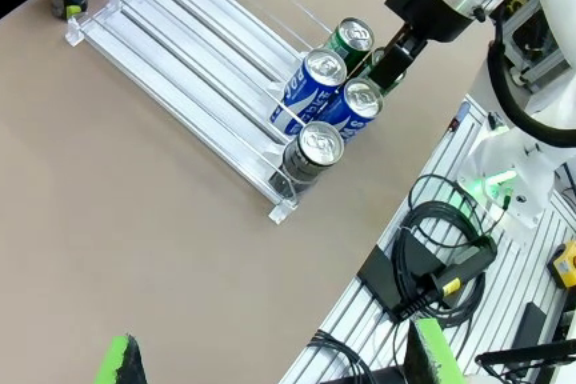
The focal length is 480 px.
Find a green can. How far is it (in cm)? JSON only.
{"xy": [351, 40], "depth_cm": 55.7}
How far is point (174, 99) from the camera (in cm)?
61.6
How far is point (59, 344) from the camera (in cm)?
49.2
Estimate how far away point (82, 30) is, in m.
0.605
